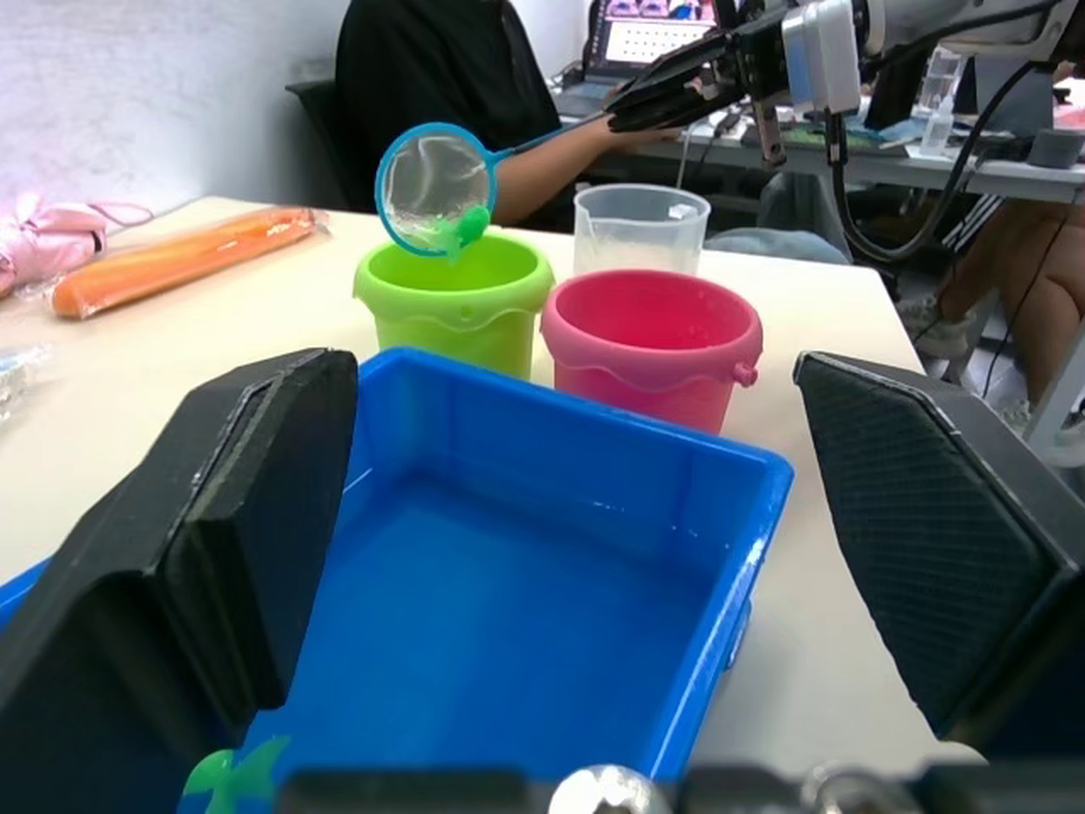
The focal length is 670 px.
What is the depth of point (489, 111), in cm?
102.4
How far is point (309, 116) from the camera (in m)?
0.903
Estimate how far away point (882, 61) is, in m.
0.344
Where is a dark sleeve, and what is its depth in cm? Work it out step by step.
Pixel: (394, 66)
Opposite edges: (340, 85), (447, 53)
Size in pixels = sqrt((447 - 340)^2 + (85 - 53)^2) = 112 px
Real size ≈ 16.0 cm
Distance from the camera = focal length * real size / size in pixels = 670 * 16.0 / 112 = 95.7 cm
